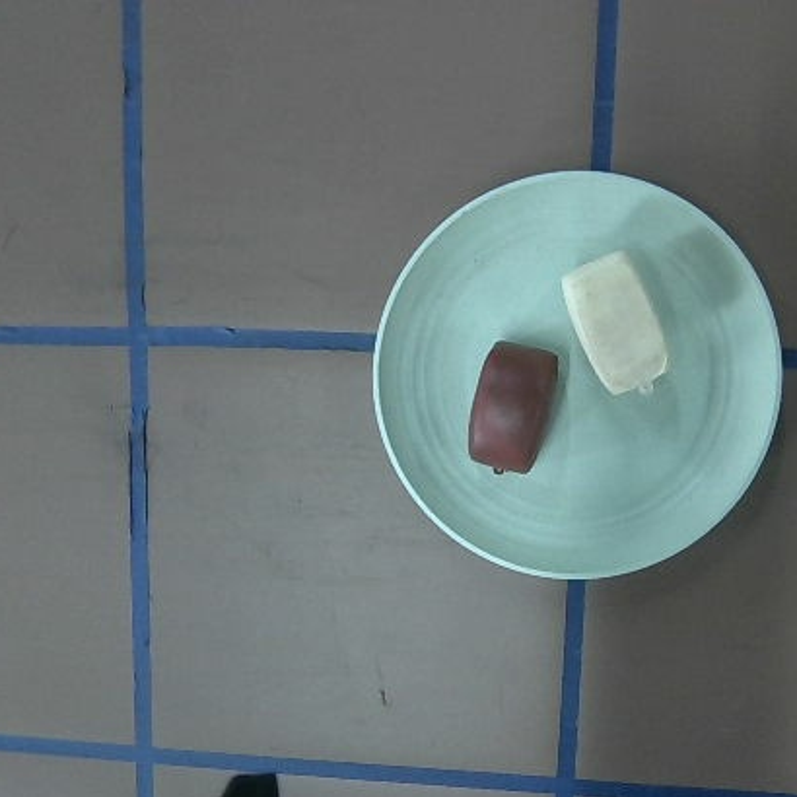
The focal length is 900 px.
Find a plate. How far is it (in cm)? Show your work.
Location: (636, 475)
Edges: (374, 375), (780, 375)
Size in the image = 780 - 374 = 406 px
True size ~ 19.9 cm
Depth = focal length * true size / size in the image = 900 * 19.9 / 406 = 44.1 cm
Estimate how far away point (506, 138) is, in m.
0.453
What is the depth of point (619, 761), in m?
0.494
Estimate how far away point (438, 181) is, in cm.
45.9
